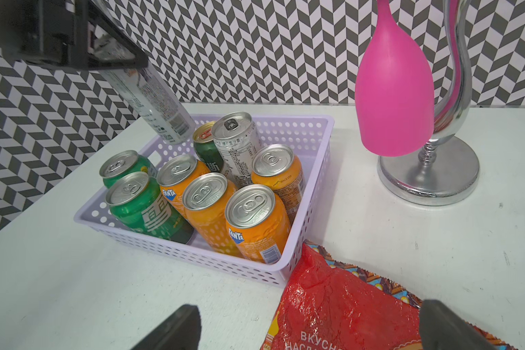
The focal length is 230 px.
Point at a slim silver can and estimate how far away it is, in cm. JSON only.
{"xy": [237, 143], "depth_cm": 28.6}
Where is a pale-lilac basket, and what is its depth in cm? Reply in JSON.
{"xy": [178, 249], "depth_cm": 27.1}
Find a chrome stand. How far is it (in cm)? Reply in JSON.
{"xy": [429, 174], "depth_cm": 33.7}
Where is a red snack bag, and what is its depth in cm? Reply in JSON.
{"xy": [340, 319], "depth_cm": 22.3}
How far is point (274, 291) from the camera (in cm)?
28.9
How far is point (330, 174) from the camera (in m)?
0.398
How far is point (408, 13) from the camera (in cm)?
40.3
